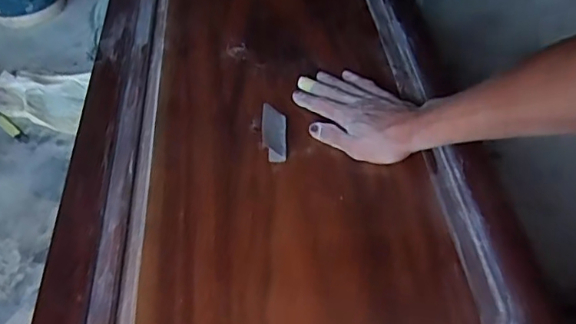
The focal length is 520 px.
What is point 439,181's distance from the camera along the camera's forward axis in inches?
22.43

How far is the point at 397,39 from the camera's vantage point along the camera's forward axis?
0.76 meters

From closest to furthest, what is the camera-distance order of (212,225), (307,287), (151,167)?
(307,287) < (212,225) < (151,167)

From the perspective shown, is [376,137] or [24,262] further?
[24,262]

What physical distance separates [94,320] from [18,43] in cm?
97.5

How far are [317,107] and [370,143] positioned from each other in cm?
9.6

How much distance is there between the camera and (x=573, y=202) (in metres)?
0.86

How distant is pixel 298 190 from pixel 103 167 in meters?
0.23

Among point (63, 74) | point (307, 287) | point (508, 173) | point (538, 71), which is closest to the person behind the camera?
point (538, 71)

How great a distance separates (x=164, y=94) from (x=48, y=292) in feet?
0.98

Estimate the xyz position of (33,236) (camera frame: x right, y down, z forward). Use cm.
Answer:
(-40.9, 11.9, 84.0)

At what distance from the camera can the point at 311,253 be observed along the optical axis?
0.52m

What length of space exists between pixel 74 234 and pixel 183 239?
0.11m

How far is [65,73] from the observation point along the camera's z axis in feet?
3.64

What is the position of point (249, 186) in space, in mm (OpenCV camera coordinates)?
(-43, 28, 583)

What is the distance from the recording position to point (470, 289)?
49.0 cm

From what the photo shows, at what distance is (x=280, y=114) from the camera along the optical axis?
64.7cm

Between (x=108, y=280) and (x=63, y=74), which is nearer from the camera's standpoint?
(x=108, y=280)

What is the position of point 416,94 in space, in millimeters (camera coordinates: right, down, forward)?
(165, -86, 671)

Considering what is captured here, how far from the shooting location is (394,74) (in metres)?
0.70

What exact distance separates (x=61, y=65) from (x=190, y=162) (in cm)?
70.7

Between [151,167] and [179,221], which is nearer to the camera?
[179,221]

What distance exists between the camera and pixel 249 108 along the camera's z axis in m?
0.67
